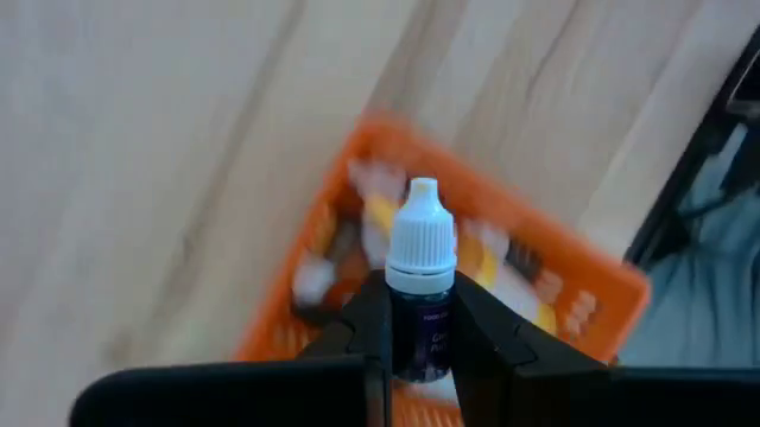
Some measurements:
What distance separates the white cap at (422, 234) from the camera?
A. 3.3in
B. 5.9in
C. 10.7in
A
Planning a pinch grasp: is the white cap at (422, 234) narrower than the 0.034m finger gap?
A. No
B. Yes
B
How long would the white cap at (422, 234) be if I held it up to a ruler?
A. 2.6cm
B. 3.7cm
A
